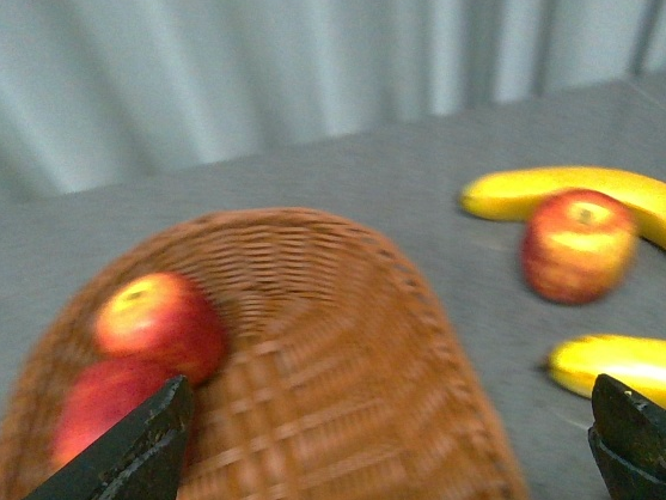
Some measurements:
To keep clear of the red apple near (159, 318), should the operator jog the gripper to the right or left, as seen in the camera image?
right

If a pan meant to centre the red apple went the right way but far too far, which edge of the view would the red apple drift toward, left or right?
right

